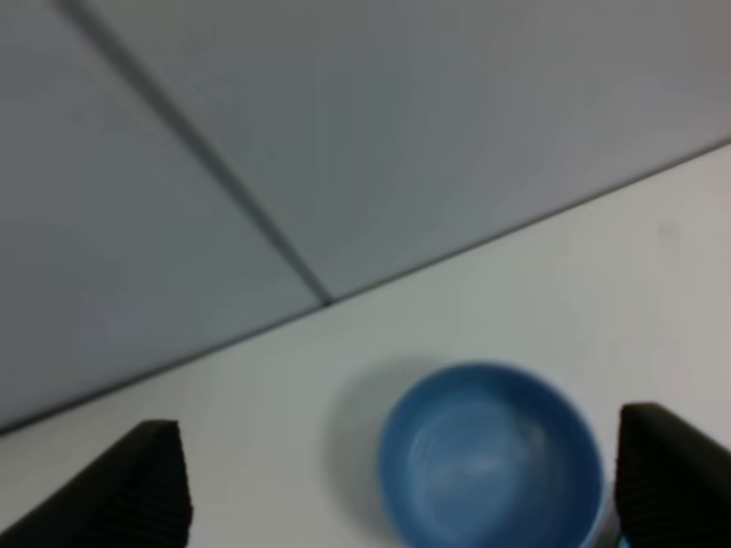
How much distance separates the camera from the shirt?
Not in view

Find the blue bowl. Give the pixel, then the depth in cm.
<491, 457>, 38.2 cm

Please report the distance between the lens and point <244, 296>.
37.4 cm

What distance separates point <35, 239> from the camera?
26.4 cm

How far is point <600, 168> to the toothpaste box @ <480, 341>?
No toothpaste box visible

